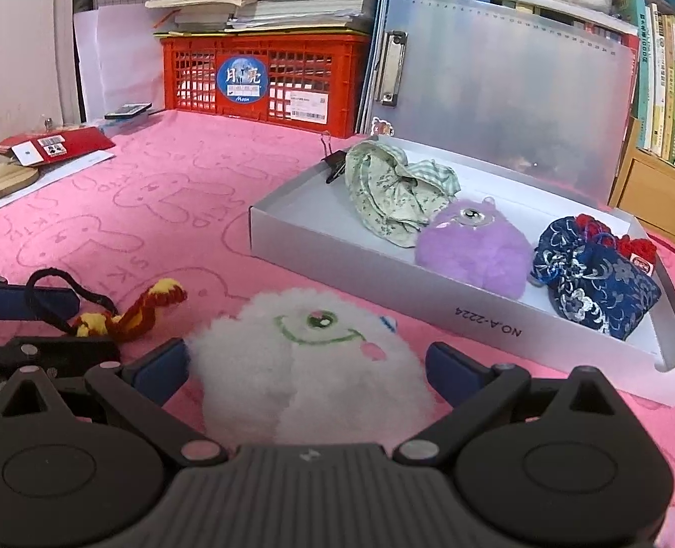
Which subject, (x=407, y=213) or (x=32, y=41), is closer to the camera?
(x=407, y=213)

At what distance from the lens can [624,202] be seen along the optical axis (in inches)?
14.62

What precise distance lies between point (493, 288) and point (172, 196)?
0.870 ft

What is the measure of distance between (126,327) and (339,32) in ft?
1.403

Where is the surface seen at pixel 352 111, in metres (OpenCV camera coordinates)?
(0.022, -0.221, 0.478)

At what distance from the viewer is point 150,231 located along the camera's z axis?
254 mm

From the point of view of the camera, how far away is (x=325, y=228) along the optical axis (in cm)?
27.2

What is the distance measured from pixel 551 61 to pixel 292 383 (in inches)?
17.87

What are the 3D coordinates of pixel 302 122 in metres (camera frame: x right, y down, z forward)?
(-0.049, -0.218, 0.506)

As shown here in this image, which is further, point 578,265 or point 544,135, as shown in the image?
point 544,135

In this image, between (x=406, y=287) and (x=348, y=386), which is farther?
(x=406, y=287)

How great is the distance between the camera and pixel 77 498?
0.125 feet

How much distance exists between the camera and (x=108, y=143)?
409 mm

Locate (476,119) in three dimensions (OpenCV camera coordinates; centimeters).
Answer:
(17.4, -18.7, 41.0)

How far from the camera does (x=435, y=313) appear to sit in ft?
0.647

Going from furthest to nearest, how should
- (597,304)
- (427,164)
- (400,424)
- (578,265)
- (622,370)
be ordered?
(427,164) → (578,265) → (597,304) → (622,370) → (400,424)

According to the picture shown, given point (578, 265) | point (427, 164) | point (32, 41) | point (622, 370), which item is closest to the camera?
point (622, 370)

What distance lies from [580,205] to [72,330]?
42.9 cm

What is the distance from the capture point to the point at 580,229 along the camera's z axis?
222 millimetres

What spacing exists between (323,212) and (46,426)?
10.02 inches

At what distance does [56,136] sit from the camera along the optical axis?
35.7 cm

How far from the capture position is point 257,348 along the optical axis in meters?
0.113

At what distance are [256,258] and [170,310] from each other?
0.070 m
